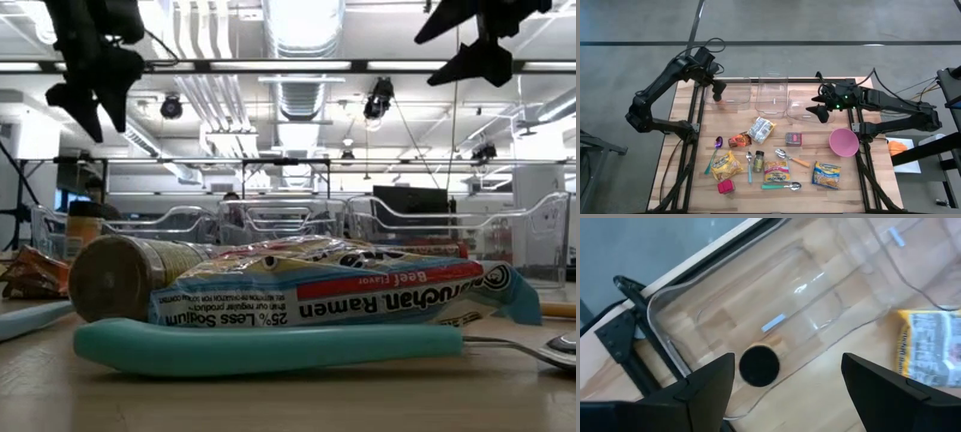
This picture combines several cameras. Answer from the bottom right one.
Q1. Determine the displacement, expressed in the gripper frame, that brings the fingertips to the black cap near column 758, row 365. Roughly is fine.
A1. 26 millimetres to the left, 56 millimetres down and 87 millimetres forward to get there.

